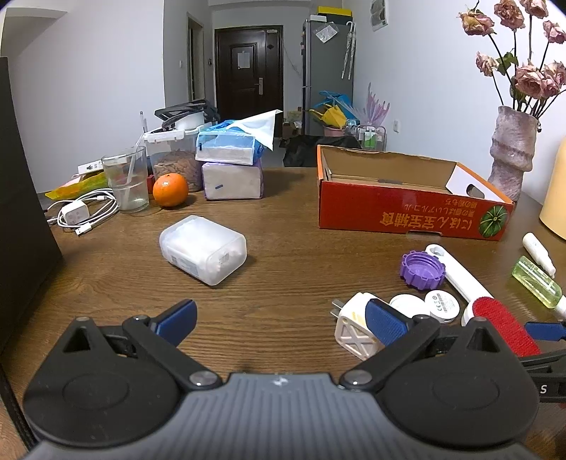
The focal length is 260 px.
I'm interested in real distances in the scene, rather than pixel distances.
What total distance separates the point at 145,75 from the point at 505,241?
9.488ft

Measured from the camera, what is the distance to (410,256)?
0.916 feet

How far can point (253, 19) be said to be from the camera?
3.34 metres

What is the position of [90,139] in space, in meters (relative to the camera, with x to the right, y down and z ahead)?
(-2.134, -1.081, 2.228)

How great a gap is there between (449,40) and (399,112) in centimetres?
76.8

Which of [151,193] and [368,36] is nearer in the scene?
[151,193]

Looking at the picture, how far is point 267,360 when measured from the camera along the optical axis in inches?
7.69

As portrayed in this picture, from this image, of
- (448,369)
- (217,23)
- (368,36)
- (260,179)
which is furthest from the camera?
(217,23)

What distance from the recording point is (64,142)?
218.0 centimetres

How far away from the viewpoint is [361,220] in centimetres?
35.2

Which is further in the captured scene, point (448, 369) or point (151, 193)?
point (151, 193)

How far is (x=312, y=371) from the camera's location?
0.611 feet

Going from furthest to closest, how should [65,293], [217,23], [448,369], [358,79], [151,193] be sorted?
[217,23] > [358,79] > [151,193] > [65,293] > [448,369]

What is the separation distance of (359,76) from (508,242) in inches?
105.68

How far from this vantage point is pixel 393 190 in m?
0.32

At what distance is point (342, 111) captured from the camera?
240.7cm

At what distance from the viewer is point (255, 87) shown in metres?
4.05

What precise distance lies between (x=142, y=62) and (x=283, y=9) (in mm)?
2839

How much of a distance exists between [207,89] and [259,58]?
1079 millimetres

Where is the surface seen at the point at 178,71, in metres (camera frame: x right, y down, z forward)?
(-1.187, -1.887, 2.430)

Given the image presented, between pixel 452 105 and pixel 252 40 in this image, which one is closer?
pixel 452 105

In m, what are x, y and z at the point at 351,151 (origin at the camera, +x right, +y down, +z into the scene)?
(0.144, -0.176, 0.519)

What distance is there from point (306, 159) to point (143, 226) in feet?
4.19
